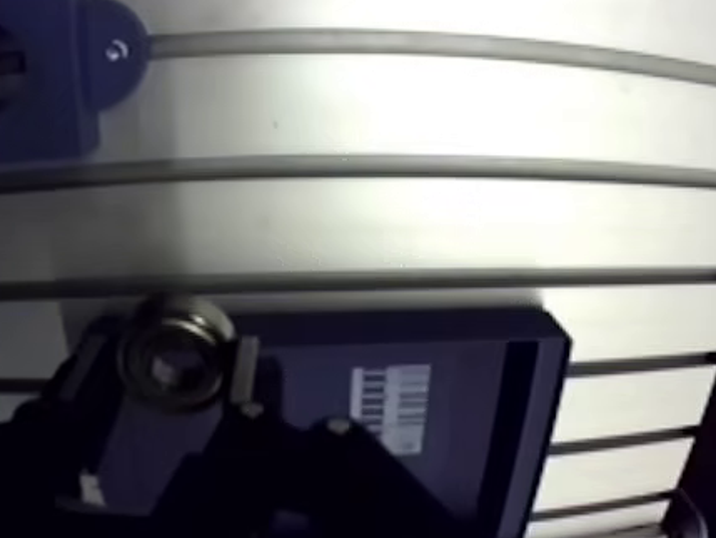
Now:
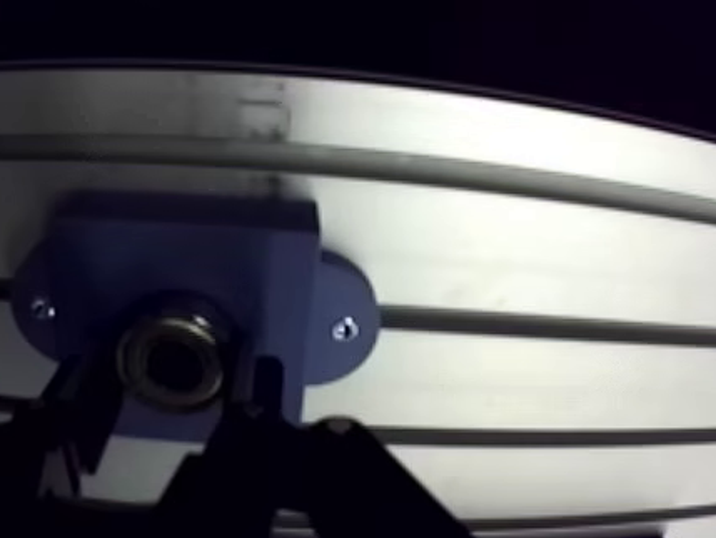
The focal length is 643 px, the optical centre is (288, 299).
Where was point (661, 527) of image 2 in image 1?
[539, 297]
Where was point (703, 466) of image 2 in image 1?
[560, 212]
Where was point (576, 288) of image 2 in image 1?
[328, 0]
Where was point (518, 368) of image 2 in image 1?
[293, 85]
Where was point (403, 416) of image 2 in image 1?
[194, 146]
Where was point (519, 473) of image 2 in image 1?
[335, 211]
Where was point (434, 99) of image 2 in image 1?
out of view
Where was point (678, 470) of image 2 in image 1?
[528, 214]
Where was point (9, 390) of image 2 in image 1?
out of view
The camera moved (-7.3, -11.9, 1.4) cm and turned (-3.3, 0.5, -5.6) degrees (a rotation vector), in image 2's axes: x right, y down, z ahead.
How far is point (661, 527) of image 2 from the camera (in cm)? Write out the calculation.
In image 1: (539, 297)
Lens distortion: too large to triangulate
Estimated depth ≈ 26.3 cm
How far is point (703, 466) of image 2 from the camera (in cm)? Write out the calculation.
In image 1: (560, 212)
Lens distortion: too large to triangulate
Estimated depth ≈ 24.4 cm
